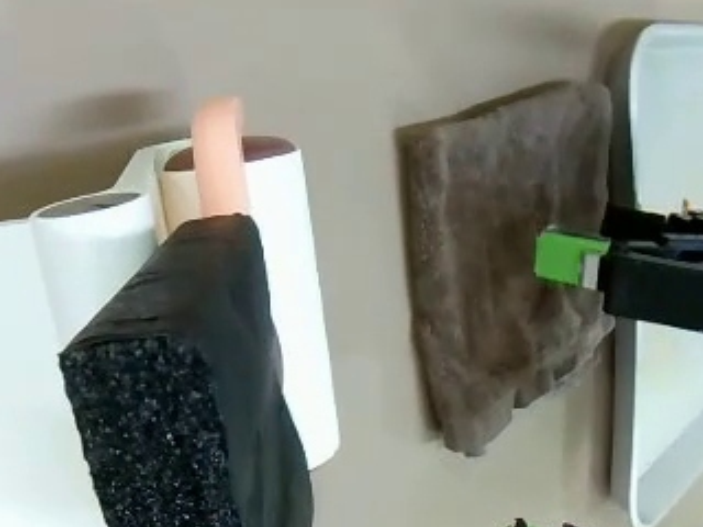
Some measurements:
Q: Out of point (x=354, y=34) and point (x=471, y=440), which is closer in? Tell me briefly.
A: Point (x=354, y=34) is closest.
Q: Does point (x=690, y=143) lie beyond 980 mm of the camera?
A: no
Q: Please report the distance between the lens and point (x=438, y=203). Tell me briefly.
A: Roughly 353 mm.
Q: At what distance from the camera does point (x=113, y=148) appear? Tell me briefly.
A: Maybe 255 mm.
Q: What's the camera's distance to point (x=5, y=82)? Tell me briefly.
A: Depth: 226 mm.
Q: Let me know the depth of point (x=475, y=341). Tell me briefly.
A: Roughly 385 mm.
